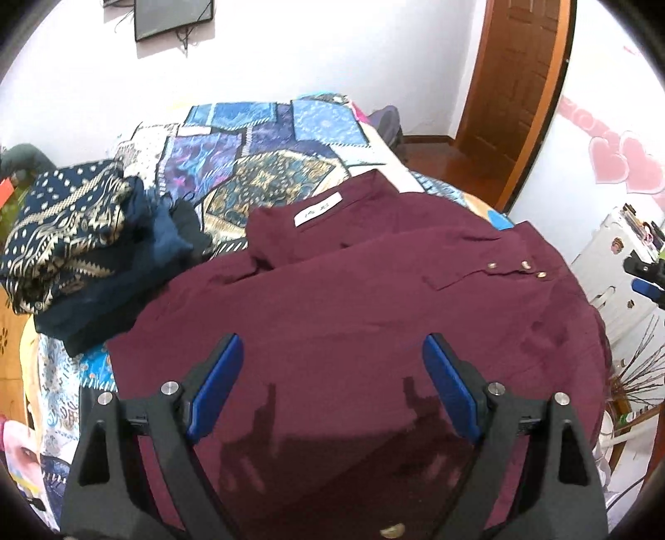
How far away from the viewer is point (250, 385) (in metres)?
0.174

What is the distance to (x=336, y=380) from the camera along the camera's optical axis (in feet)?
0.570

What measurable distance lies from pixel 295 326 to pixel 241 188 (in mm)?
229

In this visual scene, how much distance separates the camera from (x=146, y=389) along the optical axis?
0.174 m

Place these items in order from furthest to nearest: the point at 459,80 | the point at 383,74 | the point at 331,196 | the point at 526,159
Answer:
1. the point at 459,80
2. the point at 383,74
3. the point at 526,159
4. the point at 331,196

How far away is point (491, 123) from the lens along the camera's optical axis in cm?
144.0

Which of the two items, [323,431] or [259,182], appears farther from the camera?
[259,182]

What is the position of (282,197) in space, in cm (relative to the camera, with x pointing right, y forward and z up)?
(-6.8, 33.1, 9.3)

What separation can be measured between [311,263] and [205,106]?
2.191 feet

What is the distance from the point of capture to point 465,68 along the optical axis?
1376 millimetres

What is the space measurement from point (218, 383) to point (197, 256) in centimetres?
24.8

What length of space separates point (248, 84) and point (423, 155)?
1.313 meters

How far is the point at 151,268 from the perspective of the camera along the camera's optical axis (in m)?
0.228

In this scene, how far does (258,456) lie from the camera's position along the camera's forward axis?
129mm

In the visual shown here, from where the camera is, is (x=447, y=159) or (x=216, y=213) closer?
(x=216, y=213)

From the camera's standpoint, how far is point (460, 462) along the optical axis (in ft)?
0.356

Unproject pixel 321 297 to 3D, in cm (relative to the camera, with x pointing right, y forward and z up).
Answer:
(-1.0, 23.1, -2.8)

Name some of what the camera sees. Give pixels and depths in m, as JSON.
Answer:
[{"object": "patchwork bedspread", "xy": [266, 137], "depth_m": 0.536}]
